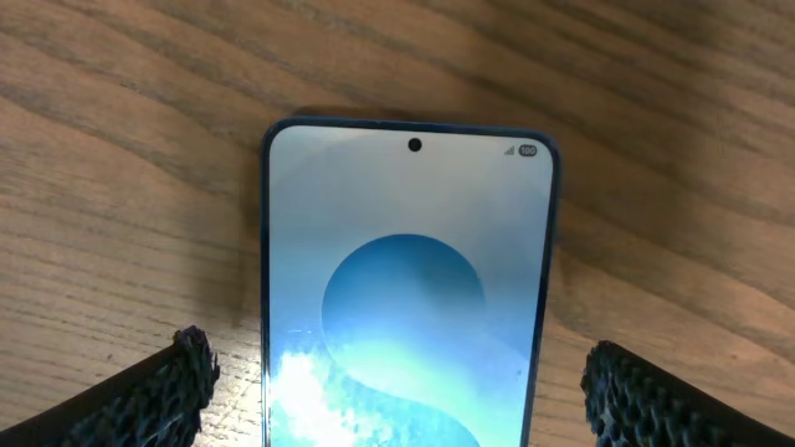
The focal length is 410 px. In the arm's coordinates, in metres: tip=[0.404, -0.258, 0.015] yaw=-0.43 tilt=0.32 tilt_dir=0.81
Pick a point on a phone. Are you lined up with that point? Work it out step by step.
Phone: pixel (410, 210)
Going straight down, the gripper lands at: (392, 345)
Gap right in the image ≈ 0.005 m
Gap up in the image ≈ 0.035 m
Image right, in the arm's axes = (cos(yaw), sin(yaw)) = (cos(-0.43), sin(-0.43)) = (0.909, -0.417)
Image up, in the arm's axes = (-sin(yaw), cos(yaw)) = (0.417, 0.909)
Move = gap right × image right + gap up × image up = 0.005 × (0.909, -0.417) + 0.035 × (0.417, 0.909) = (0.019, 0.030) m
Target = tip + move = (0.404, -0.258) + (0.019, 0.030) = (0.423, -0.228) m
Distance to move = √(0.019² + 0.030²) = 0.036 m
Lined up (within 0.02 m)? 0.036 ≥ 0.02, so no
